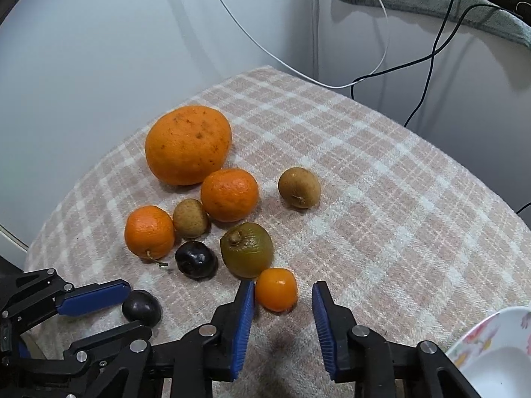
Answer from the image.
**Question:** In the actual world, the small orange fruit at x=227, y=192 is how far from the large orange at x=188, y=143, in mm?
**Answer:** Approximately 52 mm

**Question:** i wonder if the small orange fruit at x=227, y=192 is wider than 60 mm
Answer yes or no.
**Answer:** No

